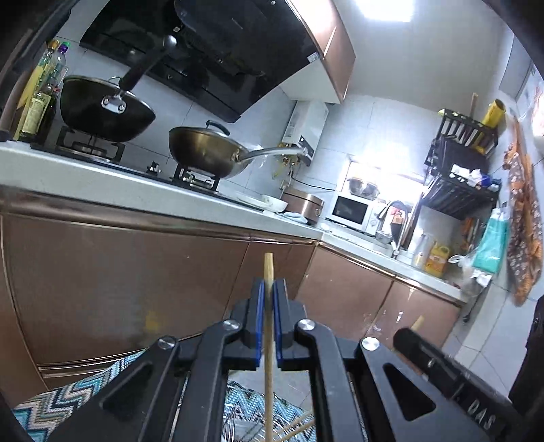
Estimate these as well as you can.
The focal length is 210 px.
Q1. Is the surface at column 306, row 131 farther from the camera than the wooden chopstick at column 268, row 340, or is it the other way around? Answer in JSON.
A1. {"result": "surface at column 306, row 131"}

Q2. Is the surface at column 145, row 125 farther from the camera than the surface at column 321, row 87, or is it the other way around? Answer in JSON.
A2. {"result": "surface at column 321, row 87"}

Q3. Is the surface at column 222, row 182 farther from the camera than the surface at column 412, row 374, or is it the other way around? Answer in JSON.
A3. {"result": "surface at column 222, row 182"}

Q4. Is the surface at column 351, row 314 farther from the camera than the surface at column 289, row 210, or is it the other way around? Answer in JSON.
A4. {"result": "surface at column 289, row 210"}

